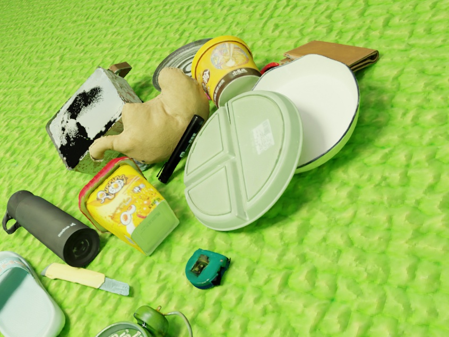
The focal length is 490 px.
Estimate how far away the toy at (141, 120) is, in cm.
84.4
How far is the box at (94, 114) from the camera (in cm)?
98.1
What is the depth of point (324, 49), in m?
0.810
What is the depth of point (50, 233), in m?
0.830
